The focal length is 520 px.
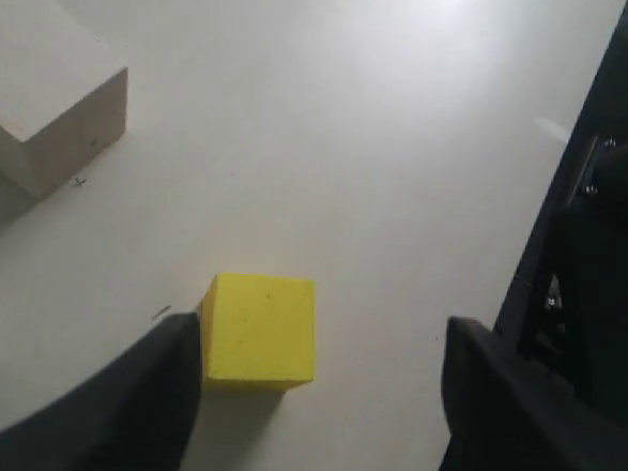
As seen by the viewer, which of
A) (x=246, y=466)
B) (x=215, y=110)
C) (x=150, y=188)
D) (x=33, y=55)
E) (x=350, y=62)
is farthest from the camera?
(x=350, y=62)

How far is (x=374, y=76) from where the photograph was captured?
485 millimetres

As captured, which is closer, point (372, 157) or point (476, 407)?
point (476, 407)

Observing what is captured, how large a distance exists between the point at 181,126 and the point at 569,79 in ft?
1.39

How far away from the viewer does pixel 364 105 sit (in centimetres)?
46.9

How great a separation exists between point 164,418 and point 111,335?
0.26 metres

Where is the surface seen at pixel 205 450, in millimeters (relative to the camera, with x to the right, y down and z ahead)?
(-66, 130, 330)

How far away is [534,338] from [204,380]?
321 mm

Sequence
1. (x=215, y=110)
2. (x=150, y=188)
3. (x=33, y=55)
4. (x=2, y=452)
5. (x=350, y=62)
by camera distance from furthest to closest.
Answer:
(x=350, y=62) > (x=215, y=110) > (x=150, y=188) > (x=33, y=55) > (x=2, y=452)

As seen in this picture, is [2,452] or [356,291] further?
[356,291]

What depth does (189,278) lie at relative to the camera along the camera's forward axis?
1.196 ft

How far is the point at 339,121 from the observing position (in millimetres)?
454

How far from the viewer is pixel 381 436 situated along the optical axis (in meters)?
0.36

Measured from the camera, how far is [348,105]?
18.23 inches

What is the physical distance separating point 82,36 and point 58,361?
0.20 metres

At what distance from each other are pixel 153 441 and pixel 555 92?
57.2cm

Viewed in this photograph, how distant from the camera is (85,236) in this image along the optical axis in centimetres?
35.4

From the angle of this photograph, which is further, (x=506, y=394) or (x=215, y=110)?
(x=215, y=110)

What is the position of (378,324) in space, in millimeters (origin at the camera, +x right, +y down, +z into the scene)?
(48, 66, 394)

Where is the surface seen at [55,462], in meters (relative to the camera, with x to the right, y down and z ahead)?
(-0.031, 0.027, 0.065)

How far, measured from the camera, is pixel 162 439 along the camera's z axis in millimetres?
97

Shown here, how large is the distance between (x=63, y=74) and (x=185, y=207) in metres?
0.12

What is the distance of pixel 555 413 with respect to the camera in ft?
0.26
